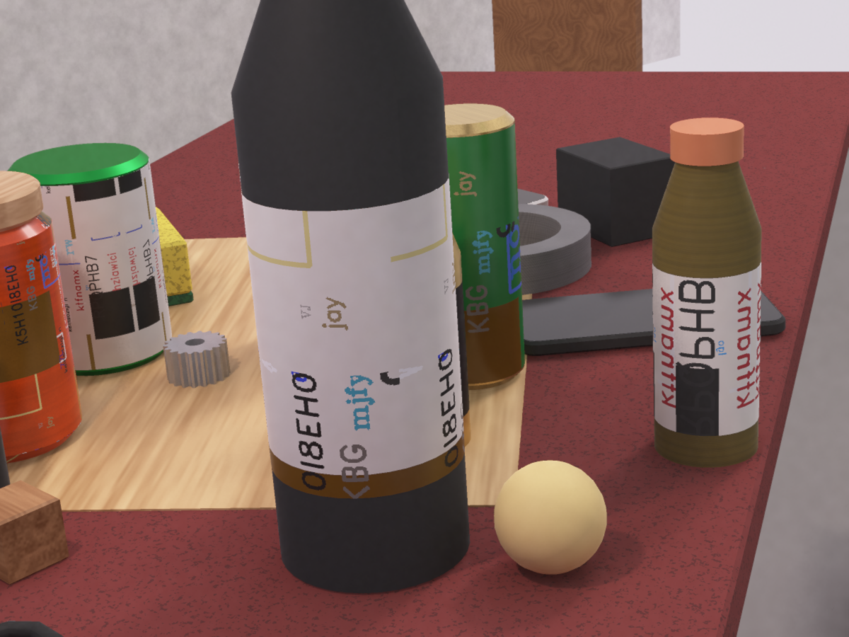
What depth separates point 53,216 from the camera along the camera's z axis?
29.77 inches

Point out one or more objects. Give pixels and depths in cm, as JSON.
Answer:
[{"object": "can", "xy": [105, 252], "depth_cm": 76.6}, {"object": "box", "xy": [613, 187], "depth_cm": 93.1}]

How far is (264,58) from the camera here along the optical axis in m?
0.509

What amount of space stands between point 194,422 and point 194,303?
0.583ft

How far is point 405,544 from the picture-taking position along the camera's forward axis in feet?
1.834

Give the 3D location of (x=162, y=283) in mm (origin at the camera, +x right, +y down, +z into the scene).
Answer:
(-141, -19, 803)

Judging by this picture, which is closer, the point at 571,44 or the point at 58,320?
the point at 58,320

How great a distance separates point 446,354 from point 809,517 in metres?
2.024

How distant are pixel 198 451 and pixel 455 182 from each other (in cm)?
17.3

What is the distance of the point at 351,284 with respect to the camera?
521 millimetres

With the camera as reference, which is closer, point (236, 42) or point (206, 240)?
point (206, 240)

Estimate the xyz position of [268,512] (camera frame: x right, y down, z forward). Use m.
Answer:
(-0.066, 0.082, 0.632)

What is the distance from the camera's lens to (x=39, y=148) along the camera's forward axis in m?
4.382

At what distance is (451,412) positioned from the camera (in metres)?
0.559

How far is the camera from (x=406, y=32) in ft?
1.688

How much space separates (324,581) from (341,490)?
0.135ft

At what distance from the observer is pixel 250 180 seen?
0.525m

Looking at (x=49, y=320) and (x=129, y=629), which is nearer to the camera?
(x=129, y=629)
